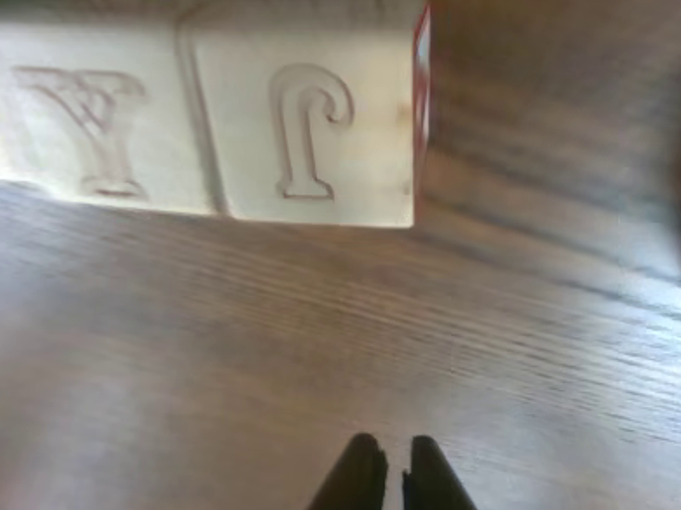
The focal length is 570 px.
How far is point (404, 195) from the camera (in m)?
0.083
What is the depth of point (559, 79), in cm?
10.0
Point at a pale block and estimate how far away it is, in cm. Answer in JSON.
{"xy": [309, 47], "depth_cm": 7.3}
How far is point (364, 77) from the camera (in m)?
0.074
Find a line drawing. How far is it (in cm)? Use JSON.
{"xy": [303, 86], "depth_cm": 7.6}
